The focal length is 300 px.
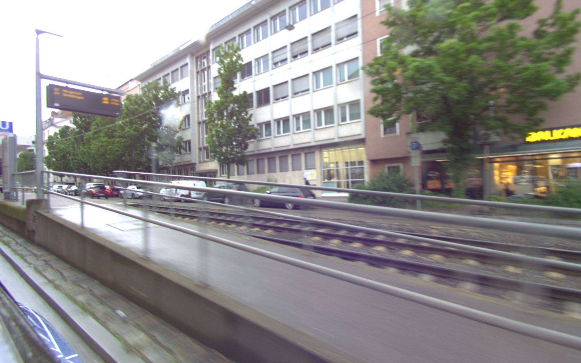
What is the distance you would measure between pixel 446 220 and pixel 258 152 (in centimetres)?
1884

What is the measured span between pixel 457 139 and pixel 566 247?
8290 mm

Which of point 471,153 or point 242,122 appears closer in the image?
point 471,153

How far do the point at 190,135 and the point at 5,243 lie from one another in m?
30.6

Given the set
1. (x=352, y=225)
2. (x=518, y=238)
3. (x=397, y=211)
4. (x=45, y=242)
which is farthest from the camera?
(x=397, y=211)

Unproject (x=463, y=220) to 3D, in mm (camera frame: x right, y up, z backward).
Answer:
(7942, -1725, -13546)

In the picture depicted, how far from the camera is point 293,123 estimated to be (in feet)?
85.9

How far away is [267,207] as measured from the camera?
63.3 feet

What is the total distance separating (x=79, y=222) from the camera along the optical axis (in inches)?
229

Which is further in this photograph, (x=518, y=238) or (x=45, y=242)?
(x=518, y=238)

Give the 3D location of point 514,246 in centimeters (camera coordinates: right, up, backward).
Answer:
(531, -150, -701)

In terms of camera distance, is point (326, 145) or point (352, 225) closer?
point (352, 225)

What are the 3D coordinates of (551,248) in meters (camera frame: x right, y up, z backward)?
(6.31, -1.57, -7.17)

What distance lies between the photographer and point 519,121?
16.0 m

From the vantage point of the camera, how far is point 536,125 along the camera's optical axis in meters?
13.1

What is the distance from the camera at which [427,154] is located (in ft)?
50.1

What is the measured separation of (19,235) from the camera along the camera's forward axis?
801cm

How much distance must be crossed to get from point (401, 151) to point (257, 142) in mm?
13789

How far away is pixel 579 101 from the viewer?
572 inches

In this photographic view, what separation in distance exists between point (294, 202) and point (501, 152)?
11.2 m

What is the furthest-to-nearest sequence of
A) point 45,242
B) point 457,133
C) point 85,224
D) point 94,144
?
point 94,144 > point 457,133 > point 45,242 > point 85,224

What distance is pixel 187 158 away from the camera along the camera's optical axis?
37195 mm

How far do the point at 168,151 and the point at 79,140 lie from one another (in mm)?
25136
